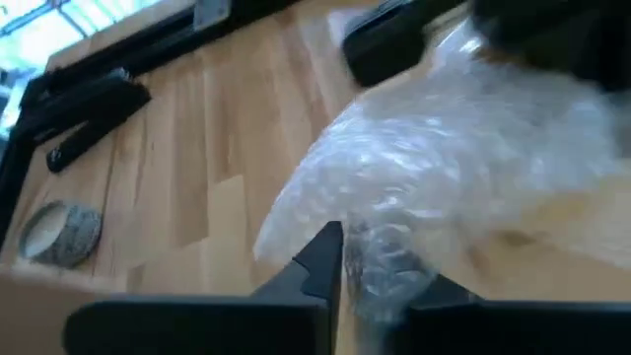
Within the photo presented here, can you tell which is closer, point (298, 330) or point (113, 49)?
point (298, 330)

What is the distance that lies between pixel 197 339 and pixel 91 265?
353 mm

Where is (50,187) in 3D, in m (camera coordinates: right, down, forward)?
(-0.333, 0.009, 0.393)

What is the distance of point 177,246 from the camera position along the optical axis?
0.288 m

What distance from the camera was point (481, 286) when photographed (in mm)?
199

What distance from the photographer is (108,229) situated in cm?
32.7

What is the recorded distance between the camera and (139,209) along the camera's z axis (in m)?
0.326

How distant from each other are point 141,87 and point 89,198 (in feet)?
0.501

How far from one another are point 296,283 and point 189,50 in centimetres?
45.1

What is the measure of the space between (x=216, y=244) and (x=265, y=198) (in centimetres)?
5.8

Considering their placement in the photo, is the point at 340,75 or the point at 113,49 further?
the point at 113,49

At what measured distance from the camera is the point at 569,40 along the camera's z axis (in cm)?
12.1

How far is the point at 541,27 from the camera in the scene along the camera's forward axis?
0.114m

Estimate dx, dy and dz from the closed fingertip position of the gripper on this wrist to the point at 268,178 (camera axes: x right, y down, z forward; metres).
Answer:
(-0.055, -0.021, 0.181)

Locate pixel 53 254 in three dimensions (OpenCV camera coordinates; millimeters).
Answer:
(-252, 71, 301)

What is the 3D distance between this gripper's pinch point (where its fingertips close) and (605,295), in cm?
17.2

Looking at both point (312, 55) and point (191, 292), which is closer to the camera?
point (191, 292)

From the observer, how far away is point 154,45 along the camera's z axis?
0.445 meters

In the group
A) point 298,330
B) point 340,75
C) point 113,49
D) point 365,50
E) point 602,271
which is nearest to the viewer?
point 298,330

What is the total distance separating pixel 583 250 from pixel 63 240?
1.355ft

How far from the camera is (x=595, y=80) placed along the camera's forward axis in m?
0.138

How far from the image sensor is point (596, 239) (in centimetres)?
19.1

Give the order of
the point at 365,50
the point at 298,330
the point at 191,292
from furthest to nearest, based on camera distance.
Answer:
the point at 191,292
the point at 365,50
the point at 298,330

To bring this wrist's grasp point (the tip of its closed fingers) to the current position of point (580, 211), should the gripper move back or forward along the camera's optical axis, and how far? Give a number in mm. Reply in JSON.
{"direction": "forward", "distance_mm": 90}

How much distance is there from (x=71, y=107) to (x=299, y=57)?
0.952 ft

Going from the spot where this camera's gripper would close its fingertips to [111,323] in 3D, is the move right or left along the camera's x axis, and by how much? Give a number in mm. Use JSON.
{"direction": "left", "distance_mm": 33}

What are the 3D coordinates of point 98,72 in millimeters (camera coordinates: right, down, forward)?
(-327, -161, 469)
